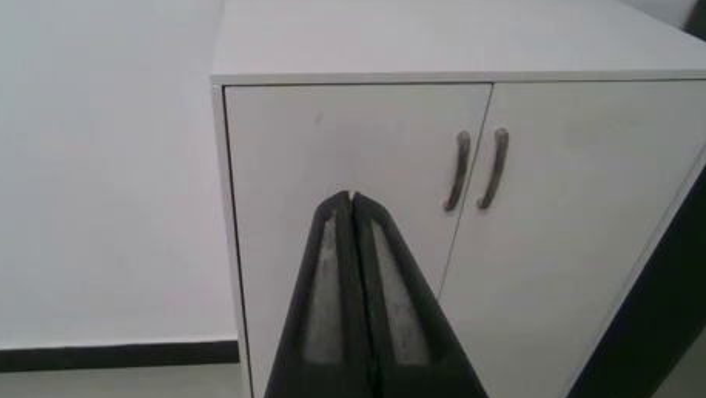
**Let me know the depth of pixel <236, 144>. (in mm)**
Somewhere near 447mm.

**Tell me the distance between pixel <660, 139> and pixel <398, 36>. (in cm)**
The distance is about 28.2cm.

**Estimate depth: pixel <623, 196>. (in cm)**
Pixel <623, 196> sits about 57.4cm away.

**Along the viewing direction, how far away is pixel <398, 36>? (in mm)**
Looks like 517mm.

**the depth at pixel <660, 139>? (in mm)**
I'd say 537mm.

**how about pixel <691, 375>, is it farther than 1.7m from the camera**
No

